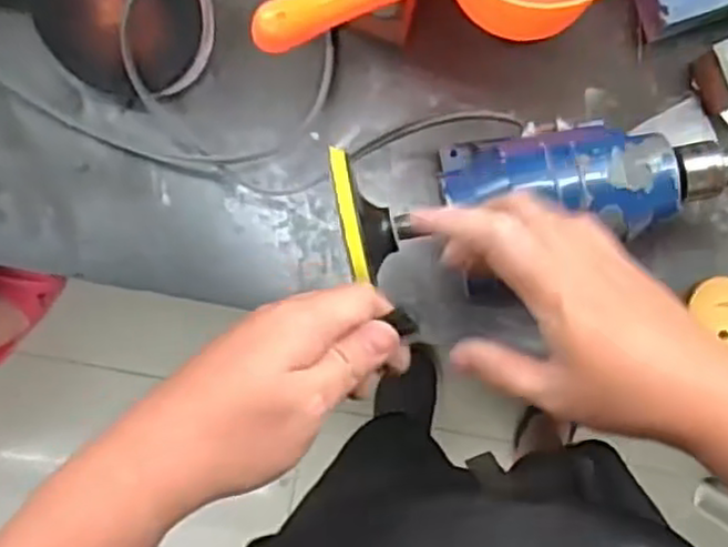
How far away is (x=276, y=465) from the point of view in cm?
36.1

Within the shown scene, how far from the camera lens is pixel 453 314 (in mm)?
650

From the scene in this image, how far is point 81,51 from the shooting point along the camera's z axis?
2.123 ft

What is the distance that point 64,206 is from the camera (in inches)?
26.21

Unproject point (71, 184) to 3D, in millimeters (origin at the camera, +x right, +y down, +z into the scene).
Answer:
(-219, -65, 667)

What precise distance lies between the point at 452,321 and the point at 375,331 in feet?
0.847

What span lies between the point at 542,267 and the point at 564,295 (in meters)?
0.017

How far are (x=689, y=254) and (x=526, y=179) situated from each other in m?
0.226

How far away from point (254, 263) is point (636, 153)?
1.053 feet

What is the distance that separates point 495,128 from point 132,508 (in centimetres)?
42.4

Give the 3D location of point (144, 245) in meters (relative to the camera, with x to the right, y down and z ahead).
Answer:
(-0.167, -0.019, 0.668)

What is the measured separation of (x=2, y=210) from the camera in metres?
0.665

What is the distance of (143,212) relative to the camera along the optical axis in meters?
0.668

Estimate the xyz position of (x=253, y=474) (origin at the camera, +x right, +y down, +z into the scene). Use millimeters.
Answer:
(-47, 92, 359)

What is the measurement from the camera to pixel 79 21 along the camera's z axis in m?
0.636

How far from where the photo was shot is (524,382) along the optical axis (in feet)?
1.249

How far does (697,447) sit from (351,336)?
18.2 cm

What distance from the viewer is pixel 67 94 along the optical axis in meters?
0.671
